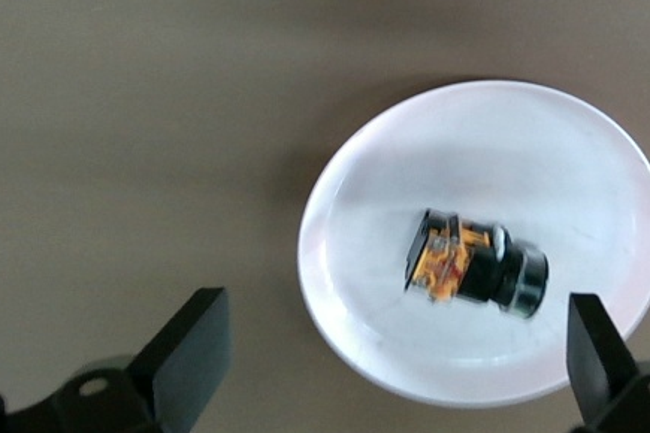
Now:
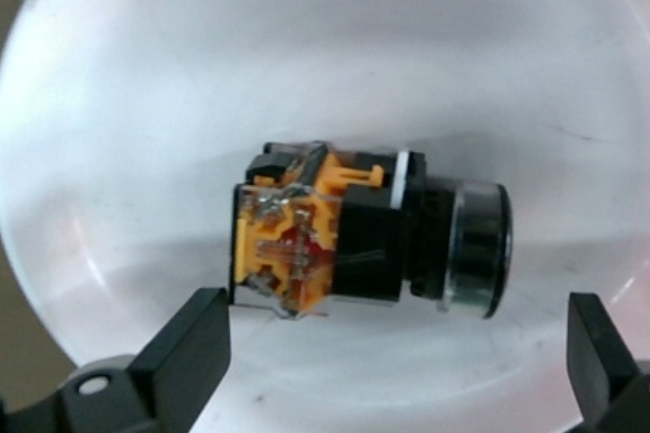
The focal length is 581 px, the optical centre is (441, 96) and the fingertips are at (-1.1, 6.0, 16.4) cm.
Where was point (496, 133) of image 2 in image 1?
[543, 225]
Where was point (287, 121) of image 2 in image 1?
[439, 200]
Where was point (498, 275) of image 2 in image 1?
[538, 300]
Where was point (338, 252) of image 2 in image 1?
[465, 274]
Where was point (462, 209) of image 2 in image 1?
[526, 264]
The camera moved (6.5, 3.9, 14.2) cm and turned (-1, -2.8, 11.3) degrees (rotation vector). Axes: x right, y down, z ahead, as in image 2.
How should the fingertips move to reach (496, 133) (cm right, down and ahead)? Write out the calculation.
Same point in image 1: (543, 225)
Lens distortion: small
With the camera's turn undone = (543, 225) rotated by (1, 2.8, -11.3) degrees = (595, 190)
Parallax in x = 595 - 496 = 99 px
Pixels from centre = 595 - 441 = 154 px
Depth = (focal length · move right - pixels from centre · move ahead) / parallax = (581 · 6.5 - 154 · 14.2) / 99 = (3776.5 - 2186.8) / 99 = 1589.7 / 99 = 16.1 cm
Right of the camera = (x - centre x) · depth / focal length = (496 - 441) · 16.1 / 581 = 1.5 cm
Down from the camera = (y - centre y) · depth / focal length = (133 - 96) · 16.1 / 581 = 1.0 cm
From the fingertips = (right, down, depth) - fingertips = (1.5, 1.0, 16.1) - (-1.1, 6.0, 16.4) = (2.6, -5.0, -0.3) cm
Is that point where the fingertips would close? no
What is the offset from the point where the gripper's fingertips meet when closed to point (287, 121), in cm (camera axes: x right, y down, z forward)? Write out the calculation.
Same point in image 1: (439, 200)
Lens distortion: small
With the camera's turn undone = (439, 200) rotated by (1, 2.8, -11.3) degrees = (487, 185)
Parallax in x = 487 - 287 = 200 px
Pixels from centre = 487 - 441 = 46 px
Depth = (focal length · move right - pixels from centre · move ahead) / parallax = (581 · 6.5 - 46 · 14.2) / 200 = (3776.5 - 653.2) / 200 = 3123.3 / 200 = 15.6 cm
Right of the camera = (x - centre x) · depth / focal length = (287 - 441) · 15.6 / 581 = -4.1 cm
Down from the camera = (y - centre y) · depth / focal length = (121 - 96) · 15.6 / 581 = 0.7 cm
From the fingertips = (right, down, depth) - fingertips = (-4.1, 0.7, 15.6) - (-1.1, 6.0, 16.4) = (-3.0, -5.3, -0.8) cm
Is that point where the fingertips would close? no
